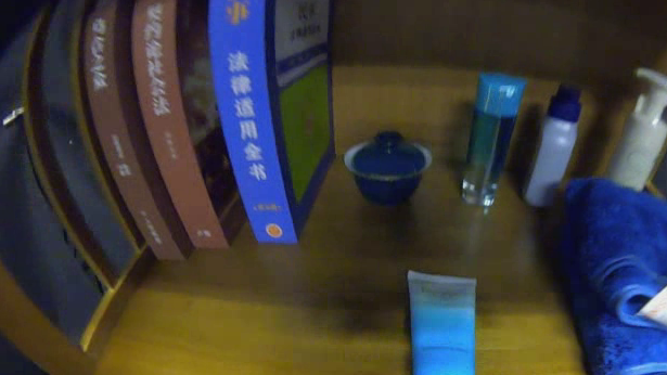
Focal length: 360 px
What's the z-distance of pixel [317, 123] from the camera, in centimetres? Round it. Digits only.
34
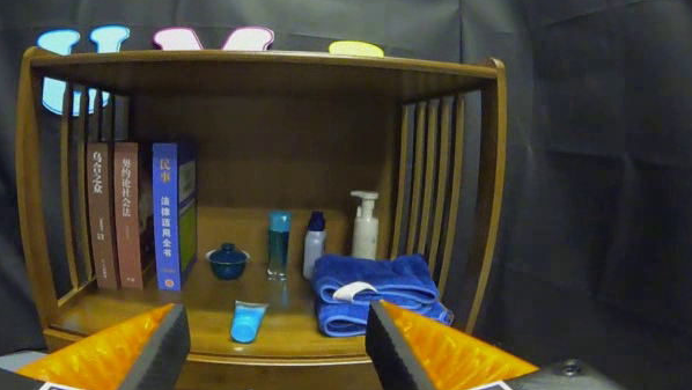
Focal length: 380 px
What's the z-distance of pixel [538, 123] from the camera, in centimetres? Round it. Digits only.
95
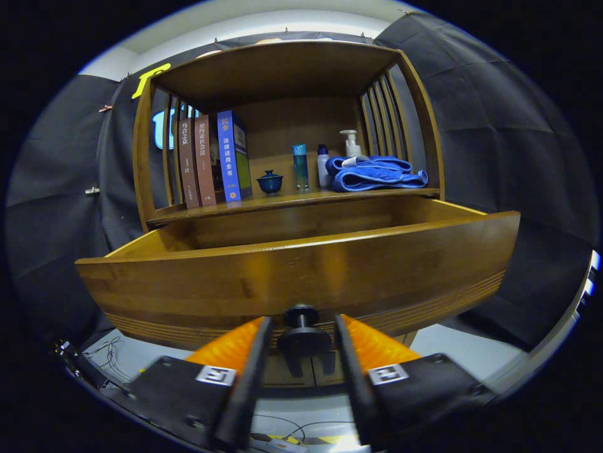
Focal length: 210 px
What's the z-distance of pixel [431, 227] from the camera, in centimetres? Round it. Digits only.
14
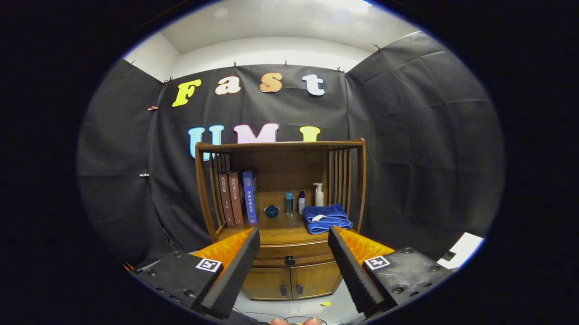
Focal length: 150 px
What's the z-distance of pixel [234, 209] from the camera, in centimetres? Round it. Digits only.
59
